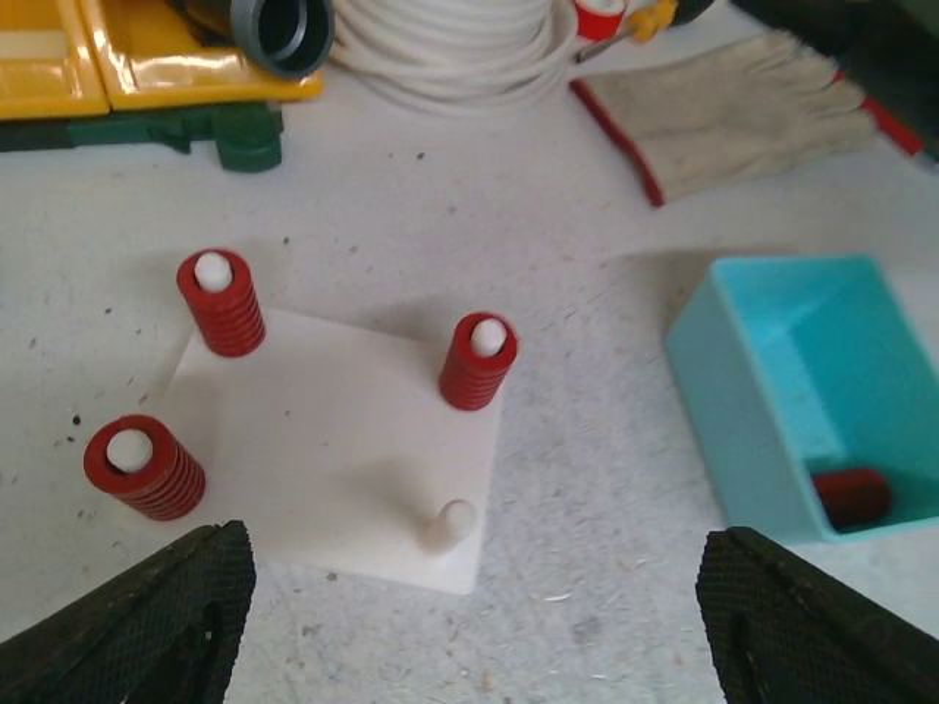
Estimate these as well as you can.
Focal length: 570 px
axial distance tip to the blue bin at <763, 426>:
16.3 cm
axial distance tip to the white base plate at <330, 455>:
15.2 cm
required lateral move for the white base plate at <330, 455>:
left
the blue bin at <763, 426> left-right relation to gripper:
right
